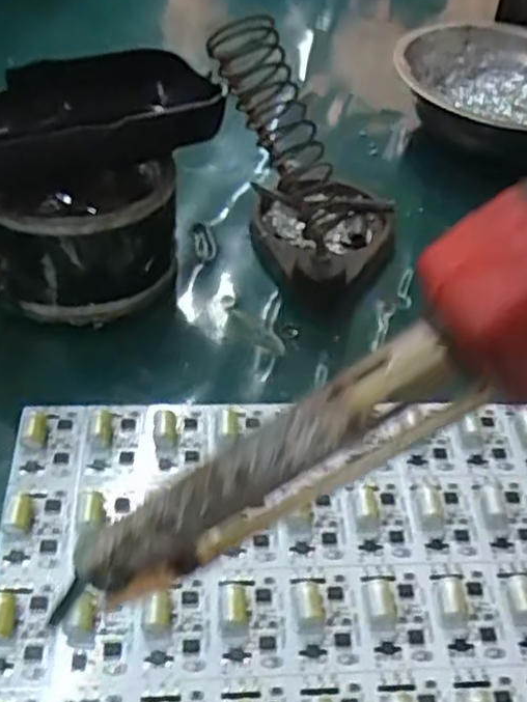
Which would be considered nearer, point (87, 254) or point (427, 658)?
point (427, 658)

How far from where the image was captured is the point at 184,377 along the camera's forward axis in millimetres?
310

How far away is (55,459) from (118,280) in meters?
0.078

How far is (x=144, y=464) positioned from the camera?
260 mm

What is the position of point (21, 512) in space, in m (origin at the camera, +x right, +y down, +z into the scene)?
(-0.077, 0.051, 0.237)

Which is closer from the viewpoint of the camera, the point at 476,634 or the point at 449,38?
the point at 476,634

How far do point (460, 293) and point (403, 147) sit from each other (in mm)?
318

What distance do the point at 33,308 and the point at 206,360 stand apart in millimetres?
71

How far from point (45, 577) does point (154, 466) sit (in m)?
0.052

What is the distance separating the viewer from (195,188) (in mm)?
392

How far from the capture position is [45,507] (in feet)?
0.807

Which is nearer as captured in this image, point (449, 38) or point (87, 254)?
point (87, 254)

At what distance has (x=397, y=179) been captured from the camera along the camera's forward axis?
40.5 centimetres

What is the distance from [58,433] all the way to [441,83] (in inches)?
12.77

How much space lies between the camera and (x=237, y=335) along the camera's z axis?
31.3 centimetres

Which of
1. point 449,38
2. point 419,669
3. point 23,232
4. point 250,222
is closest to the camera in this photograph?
point 419,669

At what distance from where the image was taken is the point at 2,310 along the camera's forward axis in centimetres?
31.0

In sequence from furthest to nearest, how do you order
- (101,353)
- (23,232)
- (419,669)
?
(101,353)
(23,232)
(419,669)

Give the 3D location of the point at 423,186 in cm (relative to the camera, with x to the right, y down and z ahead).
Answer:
(8.3, -8.5, 39.8)

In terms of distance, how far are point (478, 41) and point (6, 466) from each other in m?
0.364

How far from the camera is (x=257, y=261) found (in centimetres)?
35.1

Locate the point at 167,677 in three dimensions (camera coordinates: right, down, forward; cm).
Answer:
(-2.7, 9.3, 20.7)

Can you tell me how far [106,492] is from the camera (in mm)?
251
